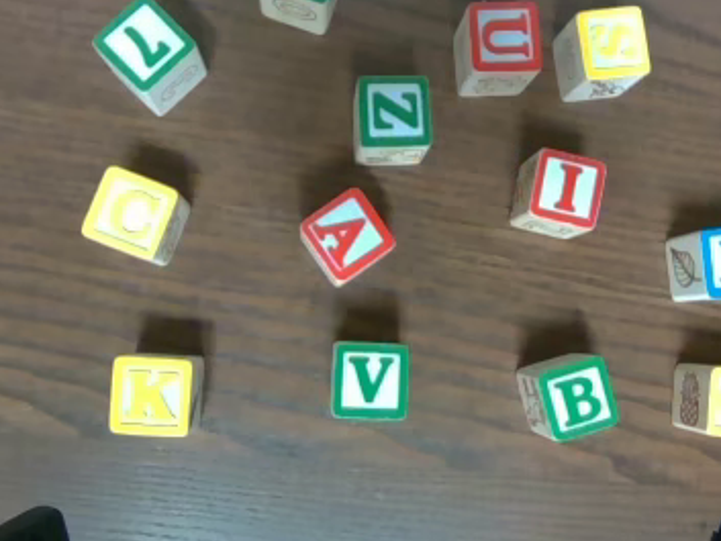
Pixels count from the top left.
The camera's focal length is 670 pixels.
1. How about the green-faced cube at (391, 101), does it exceed 0.8 inches across? True or false?
true
2. Need depth of the green-faced cube at (391, 101) from the camera. Answer in inches.
10.7 inches
